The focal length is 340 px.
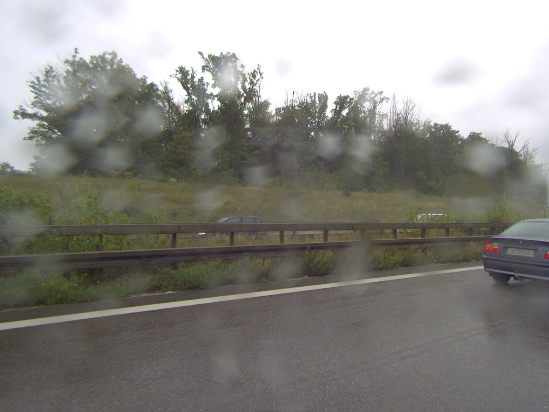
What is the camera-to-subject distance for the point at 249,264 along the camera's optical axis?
7.09m

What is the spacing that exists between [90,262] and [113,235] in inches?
27.5

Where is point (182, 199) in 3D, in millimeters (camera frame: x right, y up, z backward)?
(-9250, 635, -33779)

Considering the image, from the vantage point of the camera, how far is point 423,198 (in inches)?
2311

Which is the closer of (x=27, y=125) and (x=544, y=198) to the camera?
(x=544, y=198)

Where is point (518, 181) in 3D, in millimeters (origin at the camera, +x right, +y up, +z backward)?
(13584, 1333, -18891)

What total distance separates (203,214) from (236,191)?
27.3 ft

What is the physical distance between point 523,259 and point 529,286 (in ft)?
1.52

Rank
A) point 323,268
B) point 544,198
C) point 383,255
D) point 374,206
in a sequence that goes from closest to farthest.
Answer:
point 323,268, point 383,255, point 544,198, point 374,206

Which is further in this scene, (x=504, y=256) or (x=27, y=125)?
(x=27, y=125)

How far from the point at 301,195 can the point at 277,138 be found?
3086 cm

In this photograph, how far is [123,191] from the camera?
32.1 metres

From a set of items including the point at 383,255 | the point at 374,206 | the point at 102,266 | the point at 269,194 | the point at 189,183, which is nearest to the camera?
the point at 102,266

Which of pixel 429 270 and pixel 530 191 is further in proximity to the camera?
pixel 530 191

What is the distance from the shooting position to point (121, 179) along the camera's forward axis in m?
35.7

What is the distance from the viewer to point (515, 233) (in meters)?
6.25

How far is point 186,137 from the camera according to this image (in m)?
48.5

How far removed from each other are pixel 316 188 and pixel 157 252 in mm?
43314

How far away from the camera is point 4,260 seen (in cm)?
536

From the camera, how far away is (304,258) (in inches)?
317

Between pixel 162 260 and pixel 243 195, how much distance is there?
105ft

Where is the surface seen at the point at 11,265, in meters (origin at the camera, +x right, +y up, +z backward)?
(-4.20, -0.91, -5.36)

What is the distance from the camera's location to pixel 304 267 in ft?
26.4
